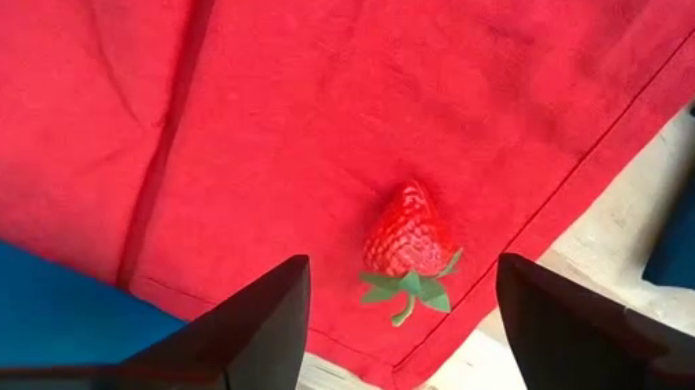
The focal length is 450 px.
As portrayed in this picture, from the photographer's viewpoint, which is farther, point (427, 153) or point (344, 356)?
point (344, 356)

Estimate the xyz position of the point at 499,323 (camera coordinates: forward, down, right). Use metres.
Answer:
(0.197, 0.058, 0.069)

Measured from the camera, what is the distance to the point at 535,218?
0.164 meters

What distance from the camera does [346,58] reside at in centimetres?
14.2

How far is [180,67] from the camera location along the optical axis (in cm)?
14.7

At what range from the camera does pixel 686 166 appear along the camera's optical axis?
147mm

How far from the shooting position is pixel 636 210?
0.159 m

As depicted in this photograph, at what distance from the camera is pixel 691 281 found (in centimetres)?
16.3

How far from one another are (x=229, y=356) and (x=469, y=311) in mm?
151

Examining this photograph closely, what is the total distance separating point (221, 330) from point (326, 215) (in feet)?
0.358

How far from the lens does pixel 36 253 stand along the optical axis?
20.4 cm

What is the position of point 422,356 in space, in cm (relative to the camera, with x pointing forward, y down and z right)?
(20.8, 7.7, 3.6)

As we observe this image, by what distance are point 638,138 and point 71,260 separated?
0.768 feet

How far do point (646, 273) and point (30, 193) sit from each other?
24.9 centimetres

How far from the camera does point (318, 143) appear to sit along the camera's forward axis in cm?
15.9

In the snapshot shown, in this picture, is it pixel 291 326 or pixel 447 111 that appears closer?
pixel 291 326

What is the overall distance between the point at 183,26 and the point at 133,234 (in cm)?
9.3

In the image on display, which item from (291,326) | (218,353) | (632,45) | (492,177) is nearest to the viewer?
(218,353)

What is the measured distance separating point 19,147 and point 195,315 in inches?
3.82

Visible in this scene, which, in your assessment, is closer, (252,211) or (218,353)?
(218,353)

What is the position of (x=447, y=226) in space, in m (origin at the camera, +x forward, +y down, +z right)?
(0.171, 0.012, 0.039)

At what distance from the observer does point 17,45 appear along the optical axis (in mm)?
154

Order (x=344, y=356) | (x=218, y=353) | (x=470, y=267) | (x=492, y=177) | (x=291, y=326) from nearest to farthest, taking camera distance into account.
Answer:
(x=218, y=353) < (x=291, y=326) < (x=492, y=177) < (x=470, y=267) < (x=344, y=356)
